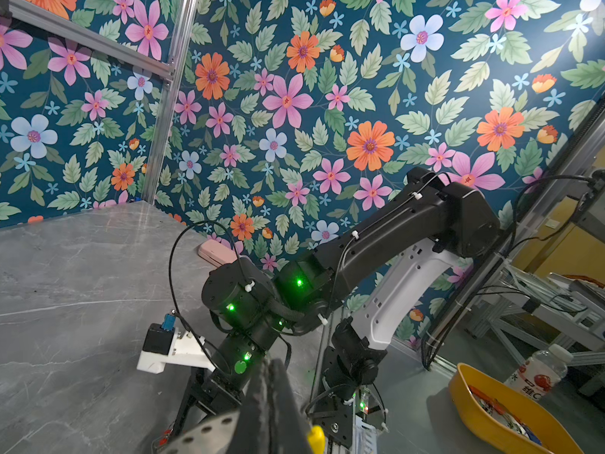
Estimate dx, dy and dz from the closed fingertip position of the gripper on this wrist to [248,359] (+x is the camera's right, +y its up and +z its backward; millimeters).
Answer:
(-55, -103, -215)

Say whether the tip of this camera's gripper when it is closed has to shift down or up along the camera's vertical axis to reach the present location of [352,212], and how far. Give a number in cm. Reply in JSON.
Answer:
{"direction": "up", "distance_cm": 9.1}

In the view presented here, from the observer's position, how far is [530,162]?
65.4 cm

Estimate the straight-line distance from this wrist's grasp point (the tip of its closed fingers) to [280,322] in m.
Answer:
0.243

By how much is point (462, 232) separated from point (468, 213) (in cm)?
2.5

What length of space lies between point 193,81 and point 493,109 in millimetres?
801

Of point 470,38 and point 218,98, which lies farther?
point 218,98

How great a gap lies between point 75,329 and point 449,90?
0.890m

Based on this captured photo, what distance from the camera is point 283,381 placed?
0.082 m

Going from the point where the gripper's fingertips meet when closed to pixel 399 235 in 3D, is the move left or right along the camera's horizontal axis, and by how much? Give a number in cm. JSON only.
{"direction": "right", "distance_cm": 13.5}

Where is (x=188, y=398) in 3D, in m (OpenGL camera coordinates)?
(-0.138, -0.193, -0.287)

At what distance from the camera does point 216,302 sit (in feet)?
0.928

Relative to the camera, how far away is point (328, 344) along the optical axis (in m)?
0.641

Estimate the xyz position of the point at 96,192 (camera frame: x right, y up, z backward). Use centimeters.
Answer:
(-60.0, 9.5, -66.8)

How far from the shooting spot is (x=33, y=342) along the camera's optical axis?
32.7 centimetres

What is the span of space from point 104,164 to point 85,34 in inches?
12.02

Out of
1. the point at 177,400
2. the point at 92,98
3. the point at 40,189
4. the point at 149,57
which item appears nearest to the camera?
the point at 177,400

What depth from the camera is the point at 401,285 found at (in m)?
0.418

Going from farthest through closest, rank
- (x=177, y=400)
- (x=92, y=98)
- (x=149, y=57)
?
(x=149, y=57)
(x=92, y=98)
(x=177, y=400)

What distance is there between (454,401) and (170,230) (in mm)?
858

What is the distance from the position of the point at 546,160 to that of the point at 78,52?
106.5 centimetres

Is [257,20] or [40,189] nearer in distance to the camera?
[40,189]

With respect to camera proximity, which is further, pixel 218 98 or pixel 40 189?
pixel 218 98

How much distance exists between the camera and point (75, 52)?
493mm

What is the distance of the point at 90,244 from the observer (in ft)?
1.759

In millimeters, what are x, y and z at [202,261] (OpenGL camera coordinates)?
(-286, -91, -683)

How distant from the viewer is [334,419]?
17.69 inches
